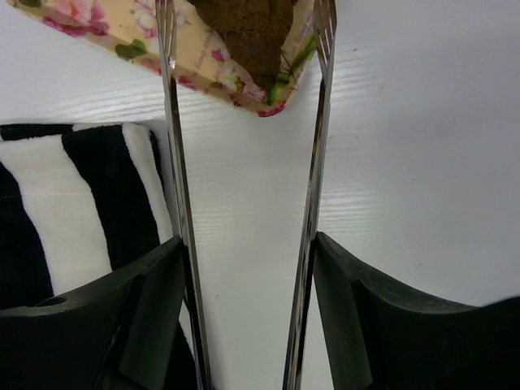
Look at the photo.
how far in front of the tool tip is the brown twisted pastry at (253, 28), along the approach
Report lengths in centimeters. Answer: 10.9 centimeters ahead.
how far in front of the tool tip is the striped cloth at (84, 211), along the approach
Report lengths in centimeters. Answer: 7.7 centimeters ahead.
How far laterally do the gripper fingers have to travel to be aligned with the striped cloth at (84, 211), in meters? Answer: 0.138 meters left, more or less.
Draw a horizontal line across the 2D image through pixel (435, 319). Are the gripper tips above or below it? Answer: In the 2D image, the gripper tips are above pixel (435, 319).
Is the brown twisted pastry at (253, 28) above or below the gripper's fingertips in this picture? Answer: The brown twisted pastry at (253, 28) appears above the gripper's fingertips in the picture.
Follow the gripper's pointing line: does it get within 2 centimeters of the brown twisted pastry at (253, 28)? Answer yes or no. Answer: no
